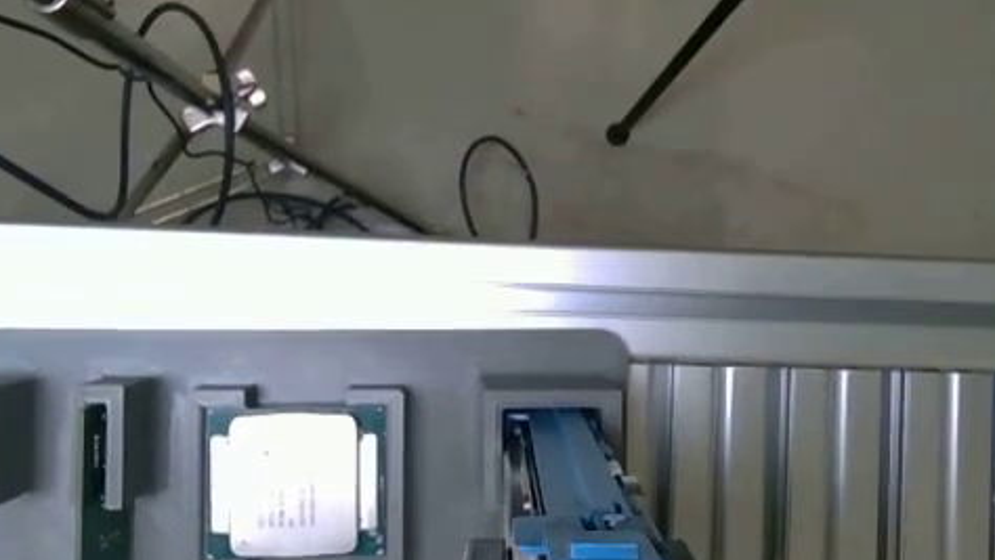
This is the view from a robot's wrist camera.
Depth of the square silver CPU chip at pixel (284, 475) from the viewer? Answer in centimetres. Close to 23.2 centimetres.
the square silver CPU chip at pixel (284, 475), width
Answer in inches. Something like 1.7 inches.
